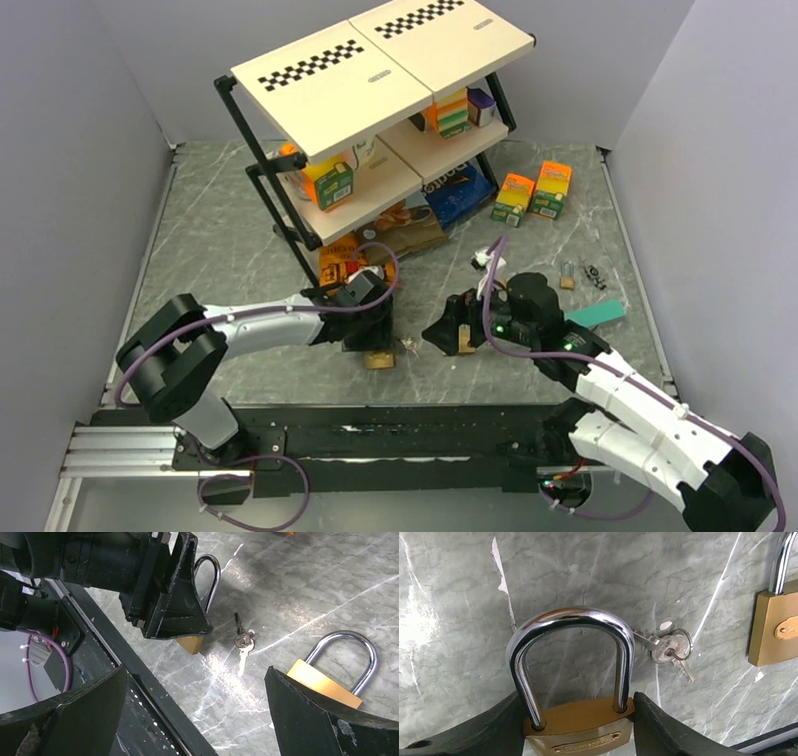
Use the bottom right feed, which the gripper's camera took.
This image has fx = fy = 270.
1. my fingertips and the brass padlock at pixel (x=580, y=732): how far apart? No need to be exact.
Around 3cm to the brass padlock at pixel (x=580, y=732).
